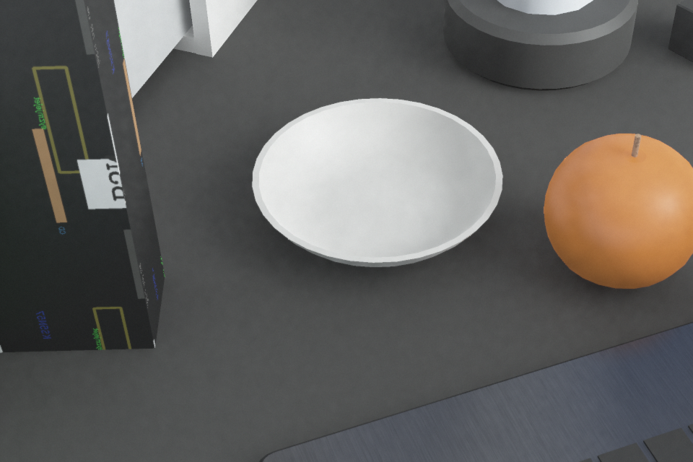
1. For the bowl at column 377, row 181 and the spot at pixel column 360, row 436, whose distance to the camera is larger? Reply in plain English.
In terms of distance to the camera, between the bowl at column 377, row 181 and the spot at pixel column 360, row 436 the larger belongs to the bowl at column 377, row 181.
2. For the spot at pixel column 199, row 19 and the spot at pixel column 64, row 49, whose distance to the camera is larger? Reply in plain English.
In terms of distance to the camera, between the spot at pixel column 199, row 19 and the spot at pixel column 64, row 49 the larger belongs to the spot at pixel column 199, row 19.
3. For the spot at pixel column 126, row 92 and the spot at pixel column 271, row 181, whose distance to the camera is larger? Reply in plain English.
In terms of distance to the camera, between the spot at pixel column 126, row 92 and the spot at pixel column 271, row 181 the larger belongs to the spot at pixel column 271, row 181.
